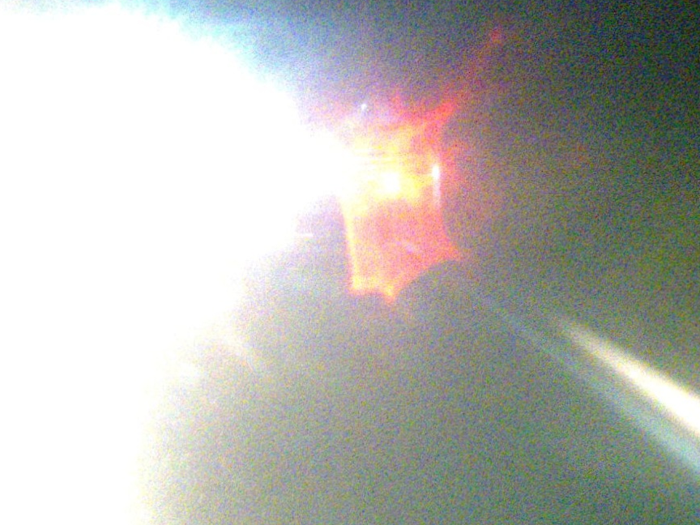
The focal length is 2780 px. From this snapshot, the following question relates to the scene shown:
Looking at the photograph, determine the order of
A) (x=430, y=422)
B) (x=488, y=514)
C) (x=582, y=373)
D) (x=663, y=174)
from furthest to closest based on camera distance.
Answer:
(x=663, y=174), (x=582, y=373), (x=430, y=422), (x=488, y=514)

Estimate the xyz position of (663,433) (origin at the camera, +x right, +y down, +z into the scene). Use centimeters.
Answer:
(164, 88, 1451)

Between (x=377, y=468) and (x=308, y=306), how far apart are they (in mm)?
14603

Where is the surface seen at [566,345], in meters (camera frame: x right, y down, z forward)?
(1.56, 0.59, 19.98)

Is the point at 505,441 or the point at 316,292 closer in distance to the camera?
the point at 505,441

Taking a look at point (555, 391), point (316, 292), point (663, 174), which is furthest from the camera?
point (663, 174)

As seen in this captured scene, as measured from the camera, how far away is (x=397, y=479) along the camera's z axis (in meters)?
12.3

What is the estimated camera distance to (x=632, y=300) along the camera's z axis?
2322cm

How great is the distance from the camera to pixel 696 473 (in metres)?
12.7

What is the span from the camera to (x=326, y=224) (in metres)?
26.9

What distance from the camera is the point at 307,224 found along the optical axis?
2687 cm

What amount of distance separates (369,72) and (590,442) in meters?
13.3

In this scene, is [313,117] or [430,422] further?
[313,117]

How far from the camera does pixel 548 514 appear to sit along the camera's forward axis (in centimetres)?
1108

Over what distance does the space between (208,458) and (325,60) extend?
1434 cm

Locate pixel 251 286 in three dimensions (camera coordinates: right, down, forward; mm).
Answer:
(-951, 230, 26937)

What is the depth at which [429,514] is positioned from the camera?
35.7ft

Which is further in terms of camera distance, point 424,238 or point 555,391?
point 424,238

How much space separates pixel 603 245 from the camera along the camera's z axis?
31.3 meters

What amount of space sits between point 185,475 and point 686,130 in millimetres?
28853

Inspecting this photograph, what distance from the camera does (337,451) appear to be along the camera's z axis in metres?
13.6

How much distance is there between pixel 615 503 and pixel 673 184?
70.4 feet

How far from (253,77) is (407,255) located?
7.44ft
